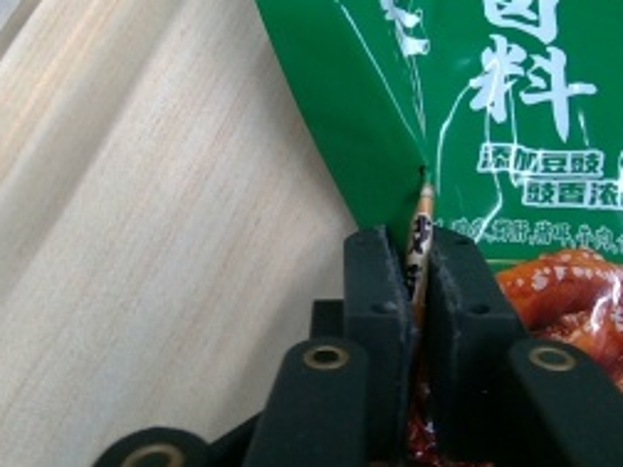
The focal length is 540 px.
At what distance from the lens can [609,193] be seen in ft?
0.352

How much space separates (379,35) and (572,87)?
0.177 ft

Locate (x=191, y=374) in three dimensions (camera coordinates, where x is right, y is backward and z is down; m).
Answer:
(-0.024, -0.109, 0.028)

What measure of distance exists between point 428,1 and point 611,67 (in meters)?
0.046

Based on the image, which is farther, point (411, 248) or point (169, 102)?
point (169, 102)

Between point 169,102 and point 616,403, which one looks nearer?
point 616,403

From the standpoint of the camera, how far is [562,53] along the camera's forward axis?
0.399ft

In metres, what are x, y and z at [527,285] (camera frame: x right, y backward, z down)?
(0.036, -0.086, 0.009)

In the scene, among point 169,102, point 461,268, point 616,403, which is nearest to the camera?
point 616,403

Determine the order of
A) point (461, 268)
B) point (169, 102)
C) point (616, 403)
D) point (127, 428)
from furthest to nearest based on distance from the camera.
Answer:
point (169, 102)
point (127, 428)
point (461, 268)
point (616, 403)

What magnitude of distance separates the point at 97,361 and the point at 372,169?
0.216 ft

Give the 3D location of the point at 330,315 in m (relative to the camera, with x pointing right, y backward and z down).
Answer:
(0.003, -0.086, 0.013)

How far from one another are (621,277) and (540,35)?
0.061 m

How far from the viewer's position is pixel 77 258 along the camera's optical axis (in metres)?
0.116

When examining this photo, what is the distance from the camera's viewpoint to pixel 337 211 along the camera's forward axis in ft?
0.394

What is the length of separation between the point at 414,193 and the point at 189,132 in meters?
0.058

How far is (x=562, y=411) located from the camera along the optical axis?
5.7cm

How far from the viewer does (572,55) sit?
0.121 metres

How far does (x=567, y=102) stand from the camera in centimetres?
11.6

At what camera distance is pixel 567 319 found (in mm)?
85

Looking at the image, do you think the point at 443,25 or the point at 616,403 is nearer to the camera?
the point at 616,403

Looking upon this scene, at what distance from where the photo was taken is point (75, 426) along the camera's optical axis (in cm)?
10.6
